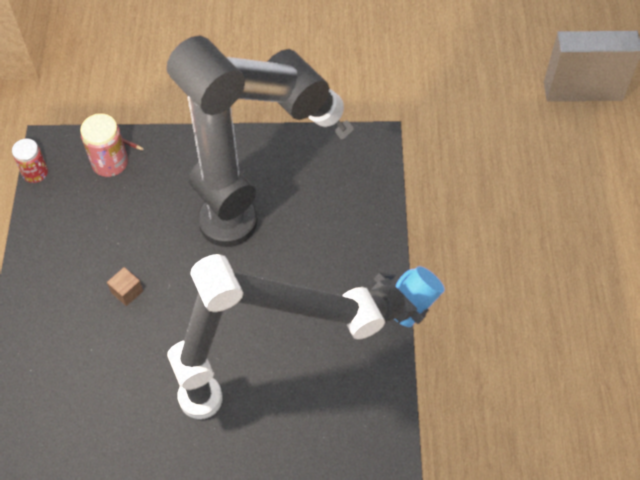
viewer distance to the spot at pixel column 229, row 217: 7.3 ft.
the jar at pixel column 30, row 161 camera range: 7.7 ft.
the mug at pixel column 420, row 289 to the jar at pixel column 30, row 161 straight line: 3.2 ft.
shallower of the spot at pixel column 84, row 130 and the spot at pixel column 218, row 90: The spot at pixel column 218, row 90.
